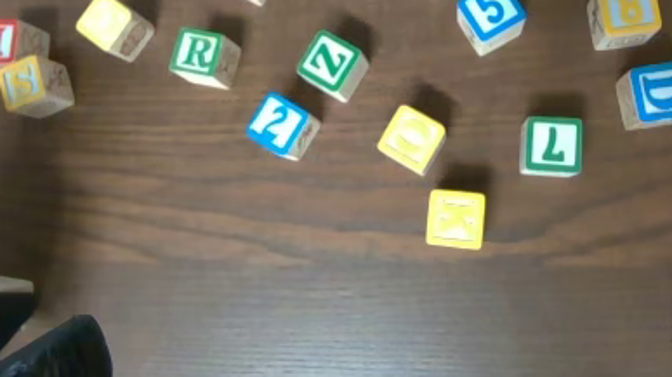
**Question:** The yellow block seen at (x=457, y=209) - right of the hand or not? Answer yes or no.
**Answer:** Yes

